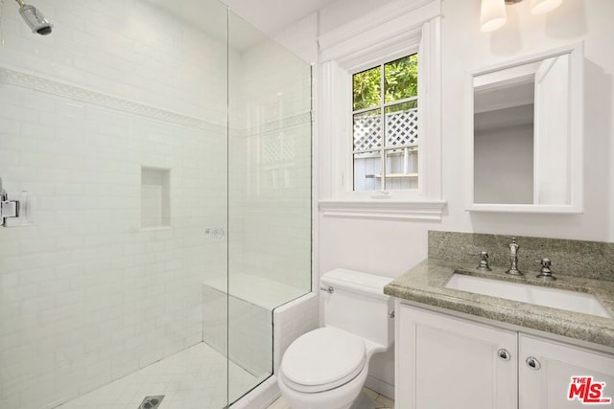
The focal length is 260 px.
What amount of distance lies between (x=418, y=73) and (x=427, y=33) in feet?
0.66

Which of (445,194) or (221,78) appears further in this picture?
(221,78)

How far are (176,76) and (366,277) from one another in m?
1.91

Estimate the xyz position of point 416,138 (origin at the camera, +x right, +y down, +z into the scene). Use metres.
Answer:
(0.67, -0.40, 1.60)

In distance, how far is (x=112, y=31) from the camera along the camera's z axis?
5.12ft

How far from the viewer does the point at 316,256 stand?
6.46ft

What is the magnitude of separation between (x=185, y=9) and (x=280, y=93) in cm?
81

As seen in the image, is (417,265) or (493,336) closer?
(493,336)

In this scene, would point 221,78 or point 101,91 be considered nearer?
point 101,91

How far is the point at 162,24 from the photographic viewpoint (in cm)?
178

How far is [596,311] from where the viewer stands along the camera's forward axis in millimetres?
925

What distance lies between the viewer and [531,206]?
3.76 feet

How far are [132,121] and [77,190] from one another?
1.73 ft

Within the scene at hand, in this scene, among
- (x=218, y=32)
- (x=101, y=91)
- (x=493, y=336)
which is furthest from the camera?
(x=218, y=32)

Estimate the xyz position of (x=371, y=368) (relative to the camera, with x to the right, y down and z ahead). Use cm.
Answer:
(41, 103, 165)

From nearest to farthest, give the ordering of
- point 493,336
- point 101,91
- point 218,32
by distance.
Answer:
1. point 493,336
2. point 101,91
3. point 218,32

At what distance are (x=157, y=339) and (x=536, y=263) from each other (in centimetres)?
224

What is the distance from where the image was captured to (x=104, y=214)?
1.58 metres

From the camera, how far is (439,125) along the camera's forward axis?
1.43 metres

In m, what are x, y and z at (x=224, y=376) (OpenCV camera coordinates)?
(-0.50, 1.04, 1.58)

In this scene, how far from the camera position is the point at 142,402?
1.45 metres

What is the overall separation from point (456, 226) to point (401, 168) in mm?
482

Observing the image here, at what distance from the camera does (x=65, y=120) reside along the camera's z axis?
142 centimetres
